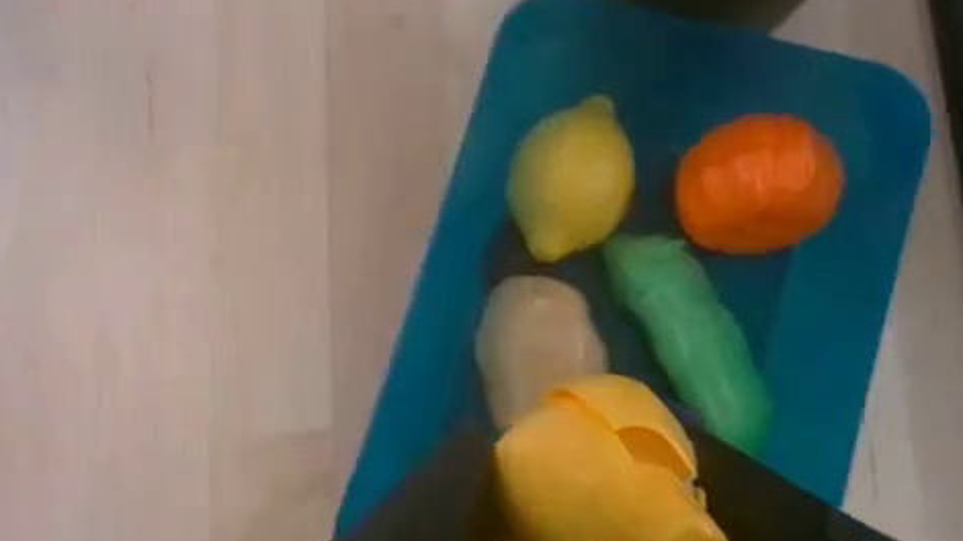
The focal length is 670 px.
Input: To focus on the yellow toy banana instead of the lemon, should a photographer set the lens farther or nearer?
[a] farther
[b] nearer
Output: [b] nearer
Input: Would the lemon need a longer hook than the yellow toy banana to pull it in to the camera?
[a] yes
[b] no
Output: [a] yes
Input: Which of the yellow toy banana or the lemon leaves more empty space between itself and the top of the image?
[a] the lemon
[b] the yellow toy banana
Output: [b] the yellow toy banana
